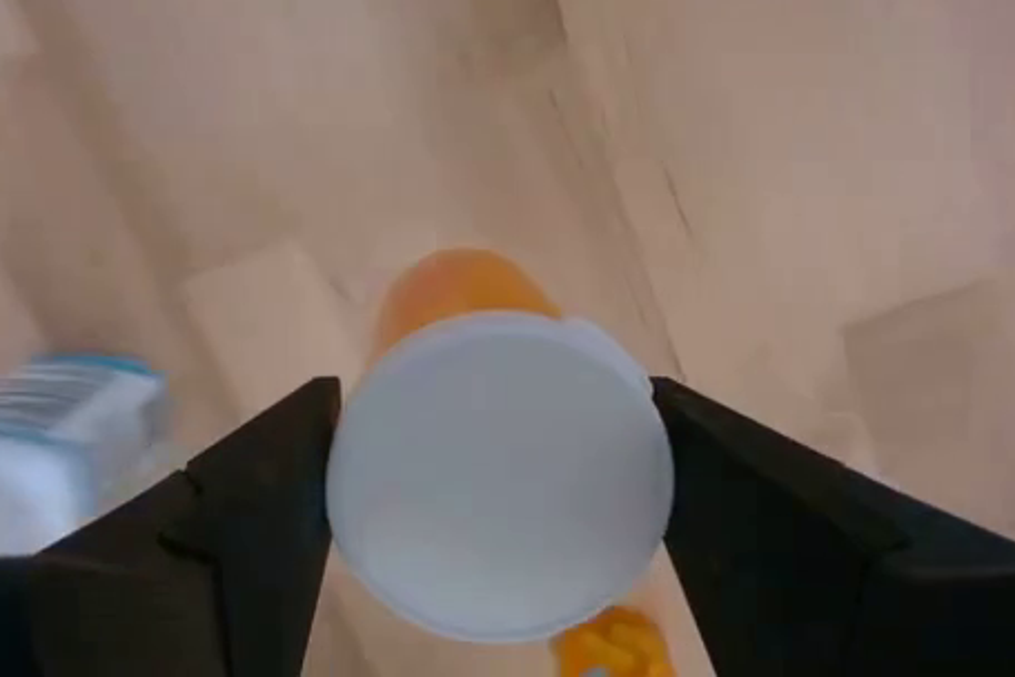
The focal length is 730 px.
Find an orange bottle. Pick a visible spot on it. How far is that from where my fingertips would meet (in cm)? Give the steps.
Where the fingertips would meet: at (500, 404), depth ≈ 10.9 cm
Orange bottle: at (490, 466), depth ≈ 8.8 cm
Ahead = object depth - fingertip depth = 8.8 - 10.9 = -2.1 cm
Right of the fingertips ≈ -0.3 cm
Down from the fingertips ≈ 0.4 cm
Straight-line distance = √(ahead² + right² + down²) = √((-2.1)² + (-0.3)² + 0.4²) = 2.2 cm
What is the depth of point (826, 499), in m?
0.067
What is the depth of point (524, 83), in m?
0.199
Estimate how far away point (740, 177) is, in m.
0.201
